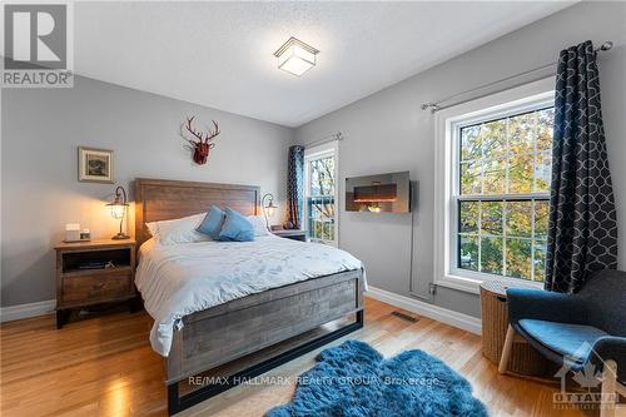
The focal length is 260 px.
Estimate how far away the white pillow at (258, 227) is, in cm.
362.1
